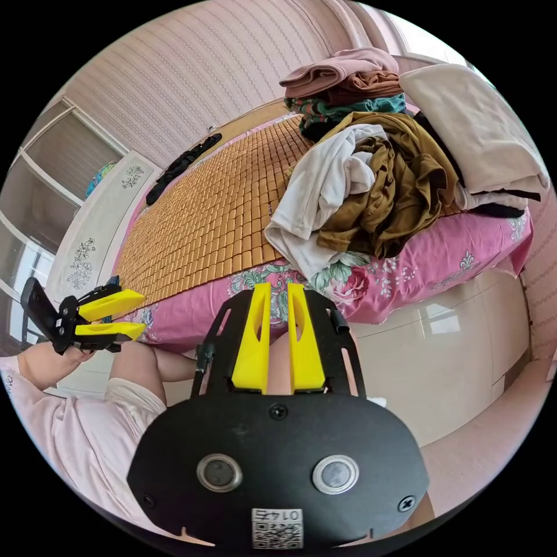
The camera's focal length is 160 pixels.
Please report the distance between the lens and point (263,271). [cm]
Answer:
around 30.3 centimeters
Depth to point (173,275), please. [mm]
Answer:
around 413 millimeters
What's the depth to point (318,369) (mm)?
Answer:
around 62 millimeters
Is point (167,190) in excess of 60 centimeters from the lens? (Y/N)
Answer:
Y
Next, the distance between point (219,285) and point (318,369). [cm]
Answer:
around 31.1 centimeters
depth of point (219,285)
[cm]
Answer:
around 33.4 centimeters
